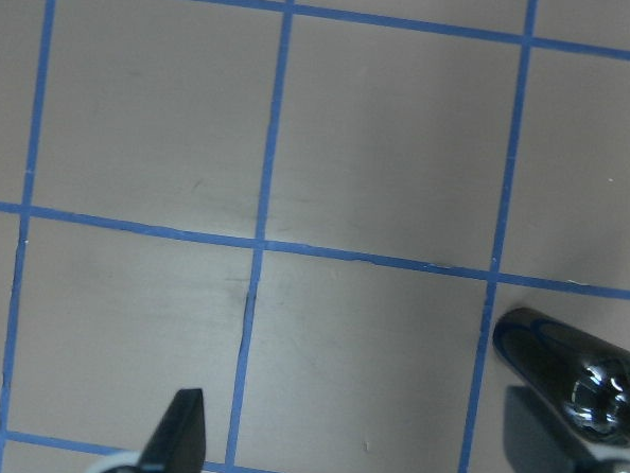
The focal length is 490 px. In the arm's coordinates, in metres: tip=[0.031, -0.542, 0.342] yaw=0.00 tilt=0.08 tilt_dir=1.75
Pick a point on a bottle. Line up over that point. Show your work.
Bottle: at (593, 382)
Going straight down, the gripper lands at: (329, 269)
Error right in the picture ≈ 0.181 m
Error up in the picture ≈ -0.062 m
Picture right, in the arm's axes = (cos(yaw), sin(yaw)) = (cos(0.00), sin(0.00)) = (1.000, 0.000)
Picture up, in the arm's axes = (-sin(yaw), cos(yaw)) = (0.000, 1.000)
Move = error right * picture right + error up * picture up = 0.181 * (1.000, 0.000) + (-0.062) * (0.000, 1.000) = (0.181, -0.062) m
Target = tip + move = (0.031, -0.542) + (0.181, -0.062) = (0.212, -0.604) m
Distance to move = sqrt(0.181^2 + (-0.062)^2) = 0.191 m
Lined up already (within 0.02 m)? 0.191 >= 0.02, so no
